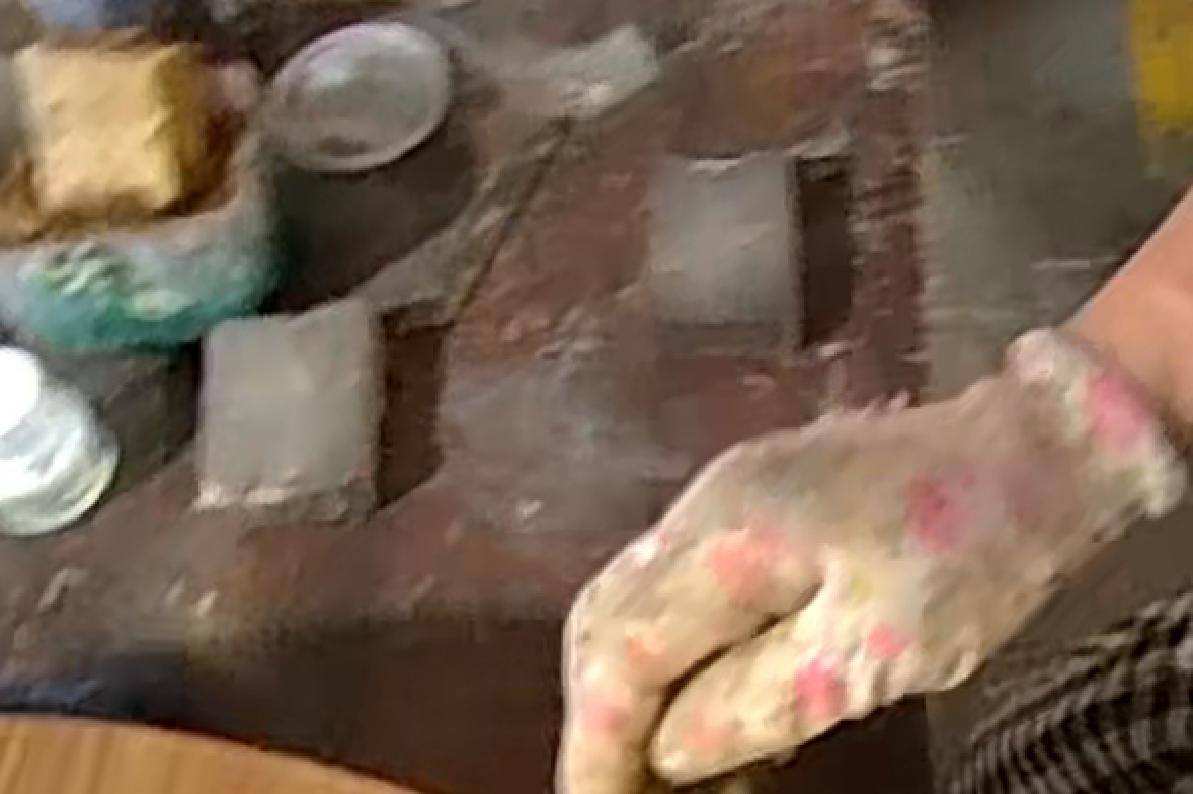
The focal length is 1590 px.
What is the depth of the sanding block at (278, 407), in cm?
51.4
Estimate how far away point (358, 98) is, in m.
0.606
